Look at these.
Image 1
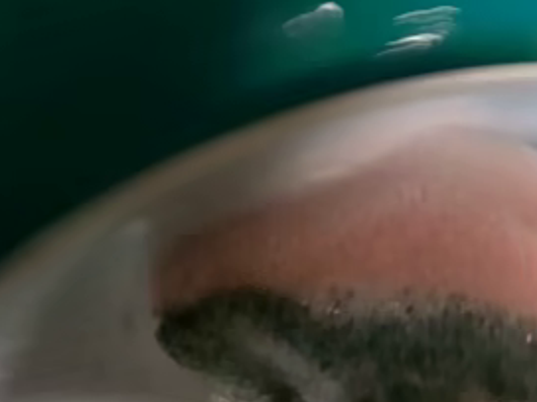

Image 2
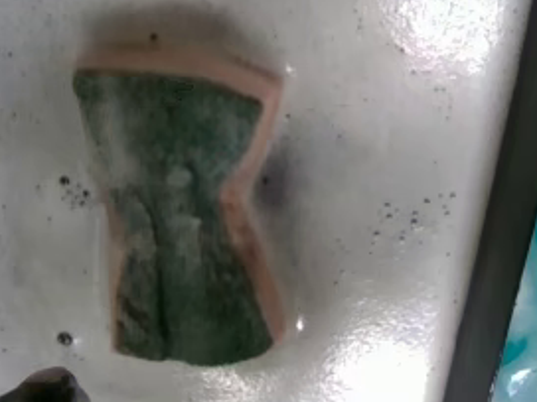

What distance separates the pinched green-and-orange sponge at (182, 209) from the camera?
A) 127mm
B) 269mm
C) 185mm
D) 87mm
C
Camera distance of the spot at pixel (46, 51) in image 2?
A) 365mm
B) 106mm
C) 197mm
C
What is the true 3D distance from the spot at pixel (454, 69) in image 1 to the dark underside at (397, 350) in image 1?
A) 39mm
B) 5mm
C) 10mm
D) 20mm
A
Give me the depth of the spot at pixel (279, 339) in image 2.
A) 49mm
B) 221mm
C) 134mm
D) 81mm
B
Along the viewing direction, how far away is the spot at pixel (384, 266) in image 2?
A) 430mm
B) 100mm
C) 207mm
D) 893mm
C
